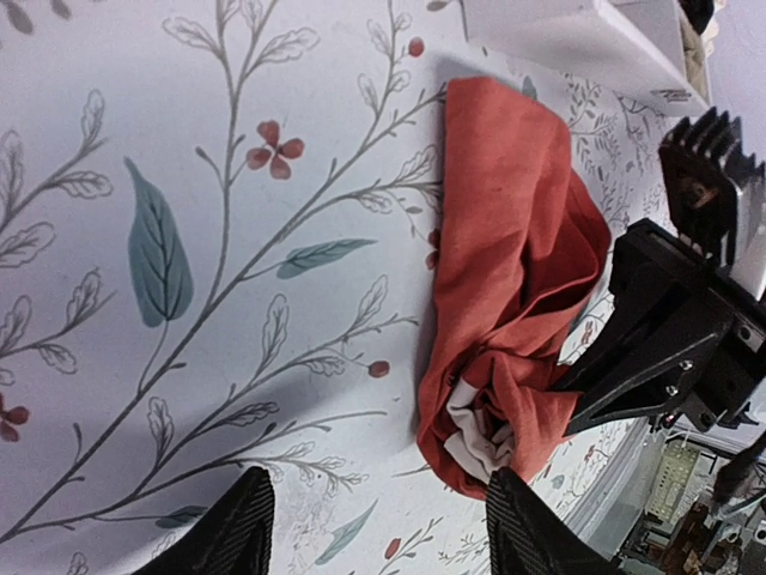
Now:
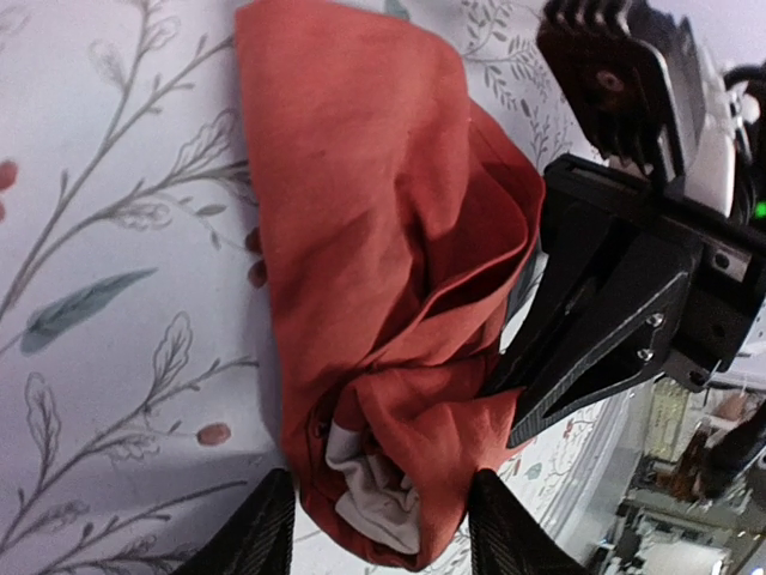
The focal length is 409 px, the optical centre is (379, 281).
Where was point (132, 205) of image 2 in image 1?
[371, 194]
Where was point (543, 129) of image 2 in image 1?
[611, 192]
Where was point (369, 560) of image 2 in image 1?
[460, 489]
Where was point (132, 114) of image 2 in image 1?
[379, 132]
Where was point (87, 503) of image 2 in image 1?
[279, 405]
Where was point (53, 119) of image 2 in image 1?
[331, 120]
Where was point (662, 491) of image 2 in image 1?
[652, 564]
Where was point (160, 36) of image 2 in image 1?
[400, 82]
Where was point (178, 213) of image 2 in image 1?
[396, 207]
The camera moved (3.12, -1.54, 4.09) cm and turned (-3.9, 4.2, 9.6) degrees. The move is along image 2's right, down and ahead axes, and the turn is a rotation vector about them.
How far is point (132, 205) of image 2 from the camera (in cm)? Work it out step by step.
Match in image 1: (371, 194)
Lens distortion: too large to triangulate
Depth ≈ 6.5 cm
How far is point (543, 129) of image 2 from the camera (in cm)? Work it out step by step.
Match in image 1: (611, 192)
Lens distortion: too large to triangulate
Depth ≈ 18.3 cm
